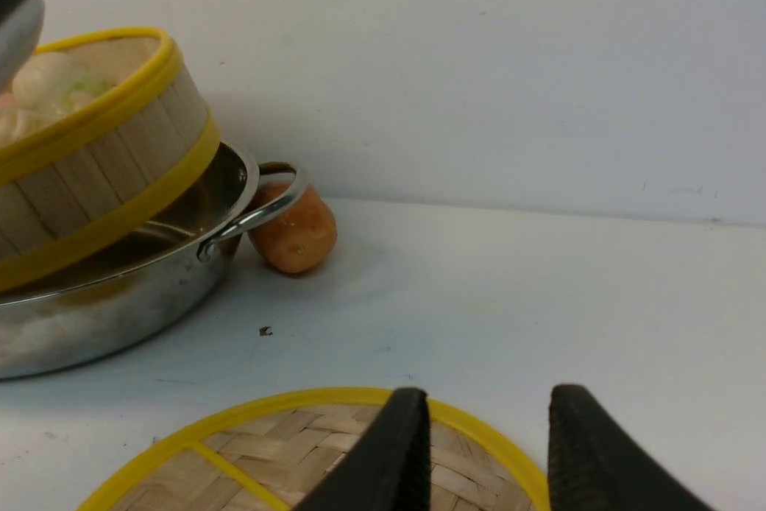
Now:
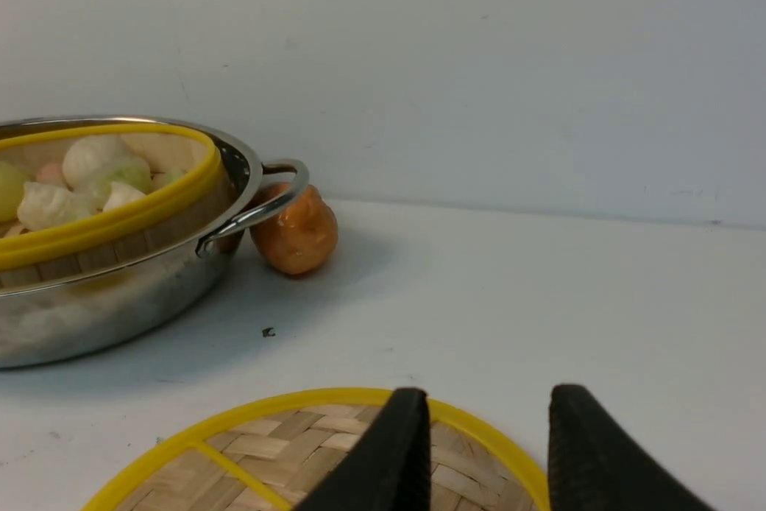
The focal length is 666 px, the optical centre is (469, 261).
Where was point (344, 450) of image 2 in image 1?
[341, 450]
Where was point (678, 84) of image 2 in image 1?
[677, 82]
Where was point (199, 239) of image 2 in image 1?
[200, 243]
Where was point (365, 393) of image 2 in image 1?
[363, 393]
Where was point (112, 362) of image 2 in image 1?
[109, 362]
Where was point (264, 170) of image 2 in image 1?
[261, 170]
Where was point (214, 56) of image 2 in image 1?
[212, 55]
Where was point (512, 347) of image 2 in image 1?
[511, 346]
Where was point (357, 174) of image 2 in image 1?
[356, 173]
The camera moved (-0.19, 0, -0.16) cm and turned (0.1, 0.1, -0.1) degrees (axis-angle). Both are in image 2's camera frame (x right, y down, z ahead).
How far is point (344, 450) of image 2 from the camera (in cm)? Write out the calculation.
In image 1: (341, 450)
Lens distortion: small
With the camera's turn undone = (341, 450) rotated by (-0.1, -0.1, 0.1) degrees = (339, 451)
Parallax in x = 339 - 344 = -5 px, too small to triangulate
Estimated depth ≈ 31.3 cm
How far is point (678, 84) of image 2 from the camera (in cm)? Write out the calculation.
In image 1: (677, 82)
Lens distortion: small
With the camera's turn undone = (677, 82) rotated by (-0.1, -0.1, 0.1) degrees = (676, 84)
Parallax in x = 676 - 678 = -2 px, too small to triangulate
Estimated depth ≈ 51.9 cm
